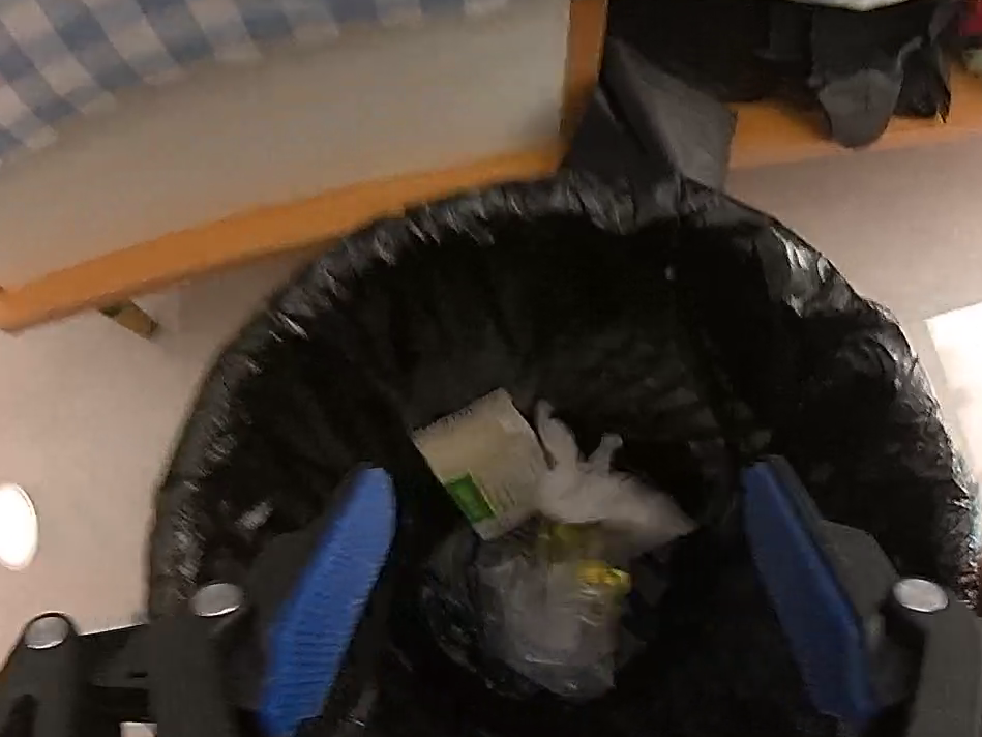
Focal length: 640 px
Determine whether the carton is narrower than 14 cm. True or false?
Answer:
True.
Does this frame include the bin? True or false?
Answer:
True.
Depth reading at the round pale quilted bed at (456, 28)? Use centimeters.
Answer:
I don't see any round pale quilted bed in this image.
